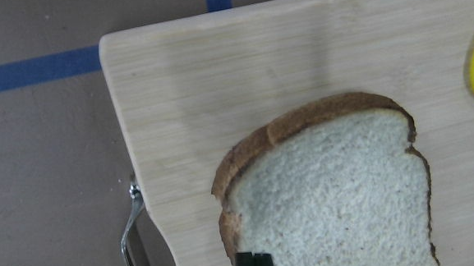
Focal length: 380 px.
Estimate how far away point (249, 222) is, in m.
0.163
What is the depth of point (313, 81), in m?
0.159
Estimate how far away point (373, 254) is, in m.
0.196
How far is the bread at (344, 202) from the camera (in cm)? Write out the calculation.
Actual size ≈ 10.2 cm
Endpoints: (223, 243), (429, 174)
Size in the image = √((429 - 223)² + (243 - 174)²) = 217 px
Distance = focal length · actual size / size in the image = 380 · 10.2 / 217 = 17.9 cm
